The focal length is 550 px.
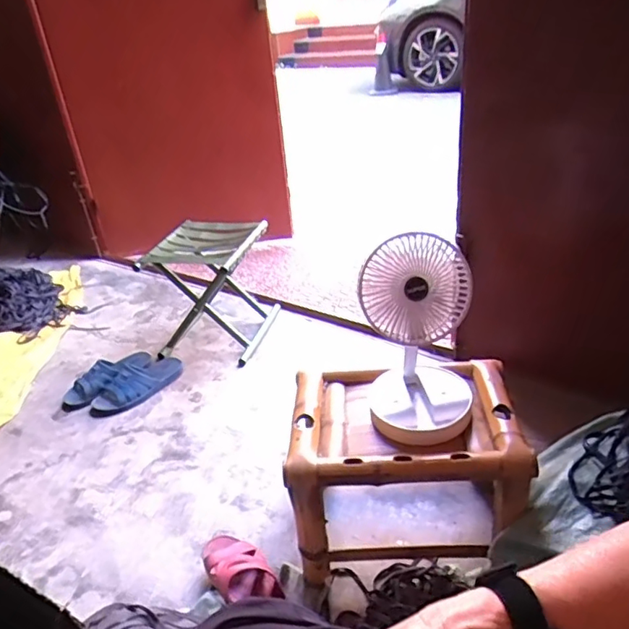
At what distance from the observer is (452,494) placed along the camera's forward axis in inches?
41.15

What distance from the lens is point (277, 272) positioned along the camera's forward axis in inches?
80.93

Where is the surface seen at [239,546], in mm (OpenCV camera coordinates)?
(-128, 397, 939)

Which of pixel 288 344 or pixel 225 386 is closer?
pixel 225 386

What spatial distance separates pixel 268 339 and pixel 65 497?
0.690m

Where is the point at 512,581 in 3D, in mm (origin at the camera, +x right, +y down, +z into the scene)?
(122, 164, 336)

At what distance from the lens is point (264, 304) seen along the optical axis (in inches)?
69.92

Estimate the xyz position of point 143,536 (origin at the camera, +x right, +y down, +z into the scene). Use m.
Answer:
(-0.322, 0.418, 1.034)

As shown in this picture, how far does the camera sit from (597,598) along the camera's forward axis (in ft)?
1.059

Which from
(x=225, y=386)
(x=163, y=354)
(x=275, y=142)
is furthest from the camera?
(x=275, y=142)

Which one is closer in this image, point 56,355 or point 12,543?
point 12,543

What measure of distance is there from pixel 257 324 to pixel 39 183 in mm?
1339

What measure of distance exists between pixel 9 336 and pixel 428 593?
4.949 feet

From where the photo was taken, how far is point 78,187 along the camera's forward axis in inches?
83.67

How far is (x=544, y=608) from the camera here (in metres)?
0.323

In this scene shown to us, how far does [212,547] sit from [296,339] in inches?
30.36

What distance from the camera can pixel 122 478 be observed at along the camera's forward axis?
3.862 ft

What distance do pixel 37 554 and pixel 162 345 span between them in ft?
2.168

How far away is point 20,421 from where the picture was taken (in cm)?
137.4

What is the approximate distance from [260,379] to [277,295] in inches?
17.46

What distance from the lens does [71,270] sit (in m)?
2.187

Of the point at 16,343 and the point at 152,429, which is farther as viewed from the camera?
the point at 16,343

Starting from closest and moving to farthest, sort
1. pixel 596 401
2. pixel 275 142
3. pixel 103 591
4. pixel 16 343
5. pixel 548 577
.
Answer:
pixel 548 577 → pixel 103 591 → pixel 596 401 → pixel 16 343 → pixel 275 142
